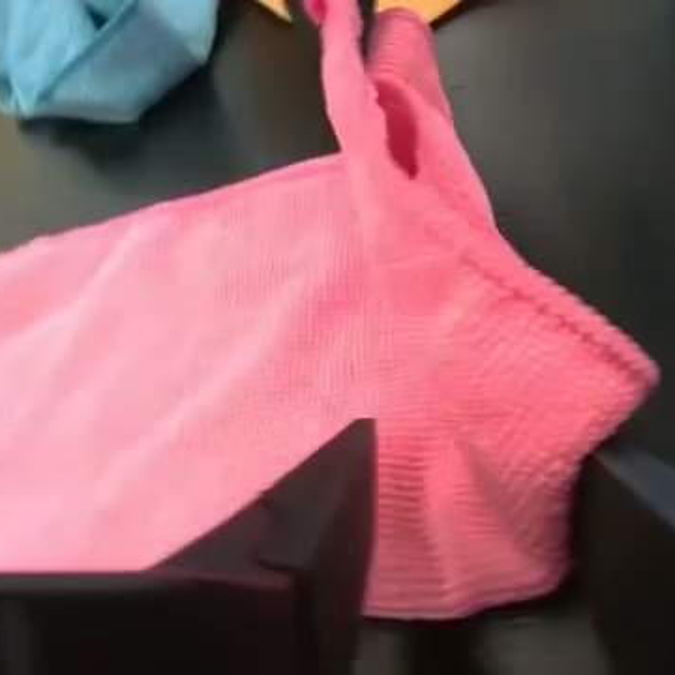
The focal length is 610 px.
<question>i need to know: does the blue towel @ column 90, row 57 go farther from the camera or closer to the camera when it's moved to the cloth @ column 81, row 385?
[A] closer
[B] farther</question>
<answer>A</answer>
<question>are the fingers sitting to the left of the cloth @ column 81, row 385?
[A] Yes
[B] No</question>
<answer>B</answer>
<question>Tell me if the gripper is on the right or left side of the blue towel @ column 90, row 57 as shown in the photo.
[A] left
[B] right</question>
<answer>B</answer>
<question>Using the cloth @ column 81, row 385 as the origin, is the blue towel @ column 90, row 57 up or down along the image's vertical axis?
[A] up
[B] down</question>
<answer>A</answer>
